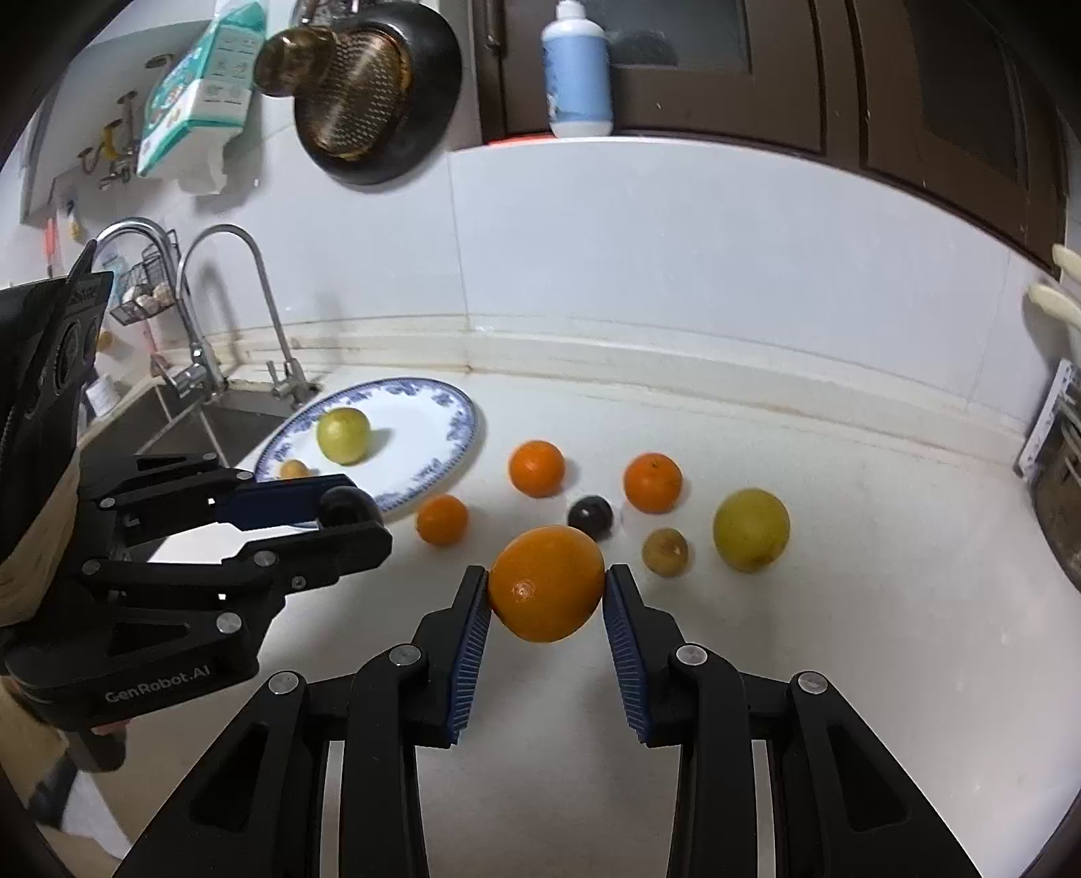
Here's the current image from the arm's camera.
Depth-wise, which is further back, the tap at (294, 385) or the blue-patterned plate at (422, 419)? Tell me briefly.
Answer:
My answer is the tap.
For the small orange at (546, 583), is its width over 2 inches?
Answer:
No
